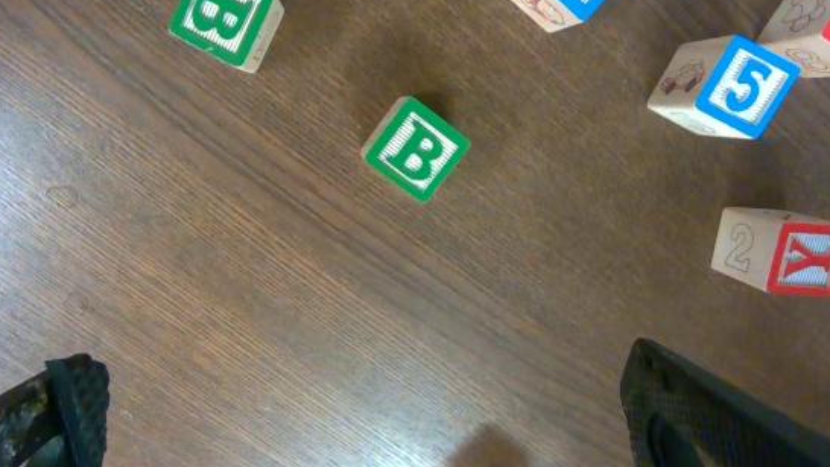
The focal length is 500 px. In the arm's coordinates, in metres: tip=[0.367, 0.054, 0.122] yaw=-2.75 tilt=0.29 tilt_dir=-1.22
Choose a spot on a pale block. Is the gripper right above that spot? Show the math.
Pale block: pixel (777, 244)
Spot straight below the gripper: (344, 231)
Error right in the image ≈ 0.174 m
Error up in the image ≈ 0.004 m
Image right, in the arm's axes = (cos(yaw), sin(yaw)) = (cos(-2.75), sin(-2.75)) = (-0.924, -0.382)
Image up, in the arm's axes = (-sin(yaw), cos(yaw)) = (0.382, -0.924)
Move = error right * image right + error up * image up = 0.174 * (-0.924, -0.382) + 0.004 * (0.382, -0.924) = (-0.159, -0.070) m
Target = tip + move = (0.367, 0.054) + (-0.159, -0.070) = (0.208, -0.016) m
Distance to move = sqrt((-0.159)^2 + (-0.070)^2) = 0.174 m
Lined up (within 0.02 m)? 0.174 >= 0.02, so no
